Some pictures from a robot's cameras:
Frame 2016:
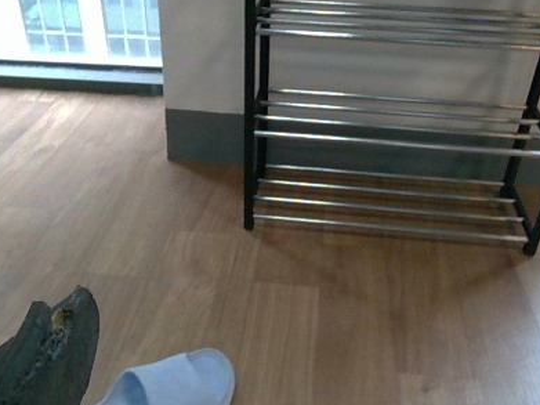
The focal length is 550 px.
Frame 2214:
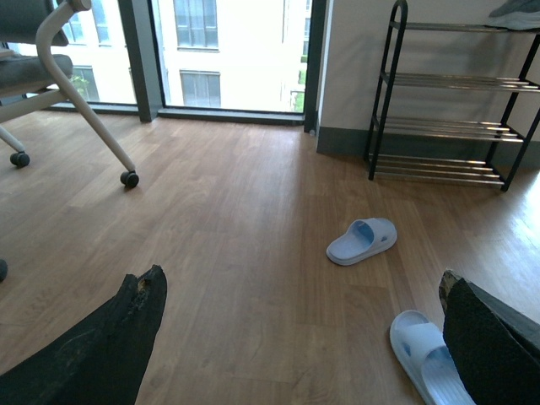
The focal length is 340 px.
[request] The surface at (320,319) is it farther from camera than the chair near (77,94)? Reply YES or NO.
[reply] NO
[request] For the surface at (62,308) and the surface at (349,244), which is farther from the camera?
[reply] the surface at (349,244)
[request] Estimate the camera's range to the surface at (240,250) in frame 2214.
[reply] approximately 87.1 centimetres
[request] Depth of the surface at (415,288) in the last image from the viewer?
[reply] approximately 76.9 centimetres
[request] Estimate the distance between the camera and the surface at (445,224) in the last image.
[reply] approximately 97.7 centimetres
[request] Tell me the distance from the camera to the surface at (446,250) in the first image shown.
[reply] approximately 91.2 centimetres
